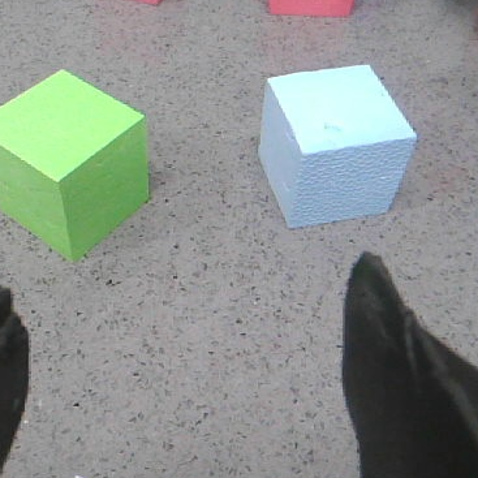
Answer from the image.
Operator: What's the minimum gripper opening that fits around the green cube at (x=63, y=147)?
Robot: roughly 89 mm
